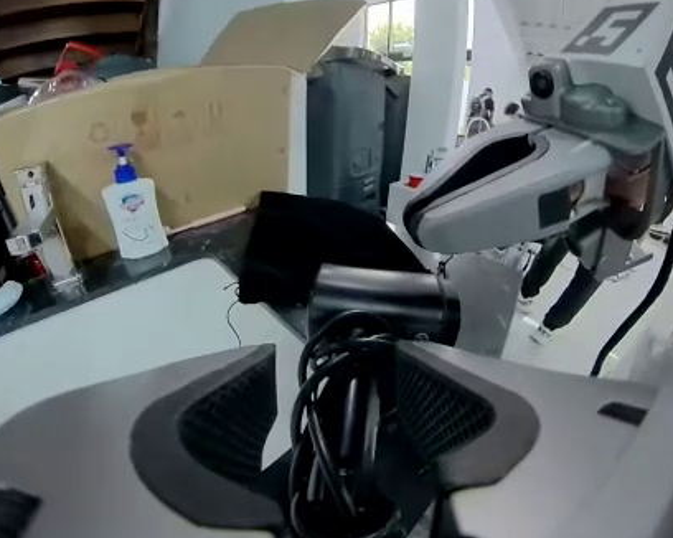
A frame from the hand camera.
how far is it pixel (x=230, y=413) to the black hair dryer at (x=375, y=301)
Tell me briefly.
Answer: About 12.9 cm, straight-line.
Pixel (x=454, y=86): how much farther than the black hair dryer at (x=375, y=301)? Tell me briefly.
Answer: Roughly 80.2 cm.
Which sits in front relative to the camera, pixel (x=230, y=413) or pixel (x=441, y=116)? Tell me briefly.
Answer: Pixel (x=230, y=413), by the look of it.
